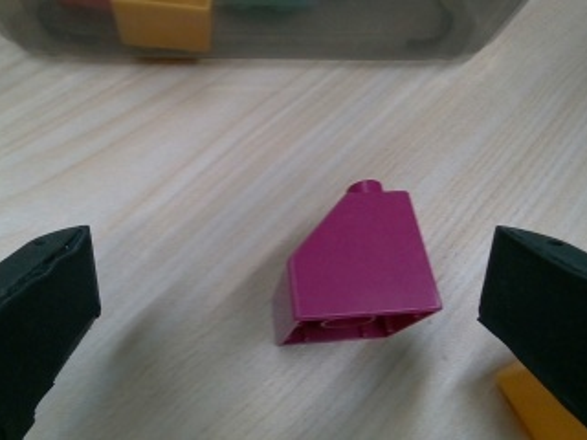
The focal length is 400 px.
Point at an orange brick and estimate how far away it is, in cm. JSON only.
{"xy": [538, 409], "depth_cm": 8.6}
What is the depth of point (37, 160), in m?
0.130
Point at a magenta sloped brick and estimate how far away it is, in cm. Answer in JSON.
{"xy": [362, 270], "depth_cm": 9.0}
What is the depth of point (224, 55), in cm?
15.0
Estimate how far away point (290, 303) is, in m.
0.089
